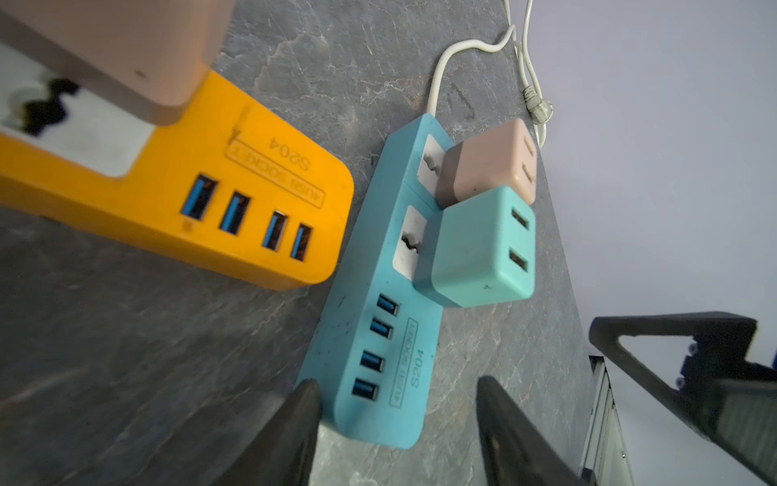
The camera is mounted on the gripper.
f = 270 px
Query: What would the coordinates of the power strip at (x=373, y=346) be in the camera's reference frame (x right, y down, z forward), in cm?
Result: (-0.8, 4.0, 10.8)
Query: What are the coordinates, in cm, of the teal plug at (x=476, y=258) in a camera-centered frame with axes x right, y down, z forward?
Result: (3.1, 0.7, 10.3)
